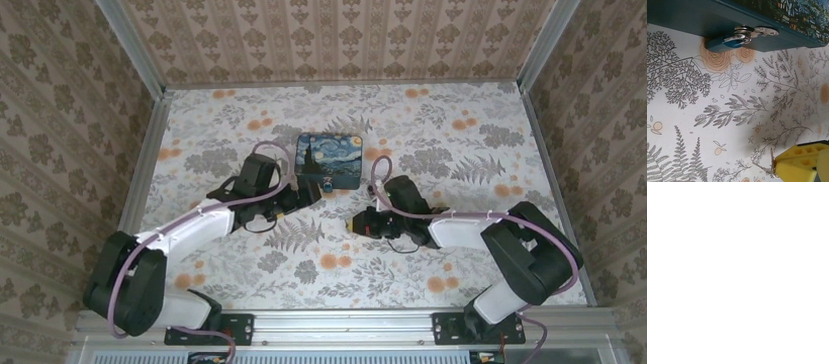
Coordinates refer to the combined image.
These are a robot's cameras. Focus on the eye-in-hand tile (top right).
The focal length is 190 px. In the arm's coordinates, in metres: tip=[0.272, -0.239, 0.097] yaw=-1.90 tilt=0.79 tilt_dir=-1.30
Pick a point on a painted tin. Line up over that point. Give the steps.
Painted tin: at (686, 9)
Where the gripper would land: (661, 129)
Gap right in the picture ≈ -0.002 m
Gap up in the picture ≈ 0.084 m
Picture right, in the arm's axes = (cos(yaw), sin(yaw)) = (cos(-1.90), sin(-1.90)) = (-0.323, -0.946)
Picture up, in the arm's axes = (-sin(yaw), cos(yaw)) = (0.946, -0.323)
Move = gap right * picture right + gap up * picture up = -0.002 * (-0.323, -0.946) + 0.084 * (0.946, -0.323) = (0.080, -0.025) m
New position = tip + move = (0.272, -0.239) + (0.080, -0.025) = (0.352, -0.264) m
Length of the move = sqrt(0.080^2 + (-0.025)^2) = 0.084 m
Already lined up (within 0.02 m)? 0.084 >= 0.02, so no
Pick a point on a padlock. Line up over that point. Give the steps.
Padlock: at (731, 40)
Where the gripper would land: (661, 129)
Gap right in the picture ≈ 0.050 m
Gap up in the picture ≈ 0.075 m
Picture right, in the arm's axes = (cos(yaw), sin(yaw)) = (cos(-1.90), sin(-1.90)) = (-0.323, -0.946)
Picture up, in the arm's axes = (-sin(yaw), cos(yaw)) = (0.946, -0.323)
Move = gap right * picture right + gap up * picture up = 0.050 * (-0.323, -0.946) + 0.075 * (0.946, -0.323) = (0.055, -0.072) m
New position = tip + move = (0.272, -0.239) + (0.055, -0.072) = (0.327, -0.311) m
Length of the move = sqrt(0.055^2 + (-0.072)^2) = 0.091 m
Already lined up (within 0.02 m)? 0.091 >= 0.02, so no
